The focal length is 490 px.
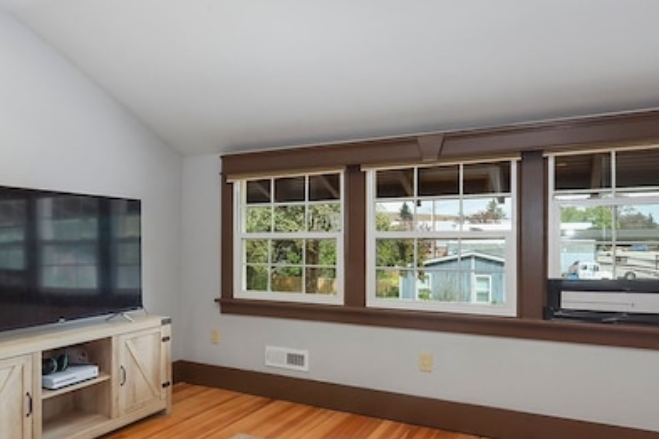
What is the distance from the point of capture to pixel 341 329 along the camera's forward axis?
12.6 ft

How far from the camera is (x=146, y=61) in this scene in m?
3.26

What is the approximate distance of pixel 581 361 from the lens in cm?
322

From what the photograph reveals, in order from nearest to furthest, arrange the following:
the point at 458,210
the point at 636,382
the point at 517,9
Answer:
the point at 517,9 < the point at 636,382 < the point at 458,210

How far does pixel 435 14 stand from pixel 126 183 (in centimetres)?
253

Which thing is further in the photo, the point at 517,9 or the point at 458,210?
the point at 458,210

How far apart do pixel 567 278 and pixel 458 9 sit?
180 cm

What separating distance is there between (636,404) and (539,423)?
0.54 meters

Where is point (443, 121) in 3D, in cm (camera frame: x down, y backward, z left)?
(-66, -355, -75)

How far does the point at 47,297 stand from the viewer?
8.96ft

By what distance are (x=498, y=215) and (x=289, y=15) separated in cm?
192

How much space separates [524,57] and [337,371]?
8.05 feet

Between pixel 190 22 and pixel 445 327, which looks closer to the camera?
pixel 190 22

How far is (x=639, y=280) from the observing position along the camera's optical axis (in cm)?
320

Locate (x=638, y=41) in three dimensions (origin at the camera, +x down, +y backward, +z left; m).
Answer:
(-0.88, -2.74, -1.51)

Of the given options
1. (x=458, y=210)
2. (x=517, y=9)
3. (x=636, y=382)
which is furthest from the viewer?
(x=458, y=210)

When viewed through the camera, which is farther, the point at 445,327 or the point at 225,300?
the point at 225,300

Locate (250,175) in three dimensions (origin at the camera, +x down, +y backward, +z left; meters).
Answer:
(-0.37, -4.14, 0.68)

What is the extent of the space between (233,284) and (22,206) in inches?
76.1

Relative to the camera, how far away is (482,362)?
3.43 m

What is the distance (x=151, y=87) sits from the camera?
11.6 feet

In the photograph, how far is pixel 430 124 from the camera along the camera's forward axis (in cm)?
360

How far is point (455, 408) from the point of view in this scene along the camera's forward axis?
3.45 m
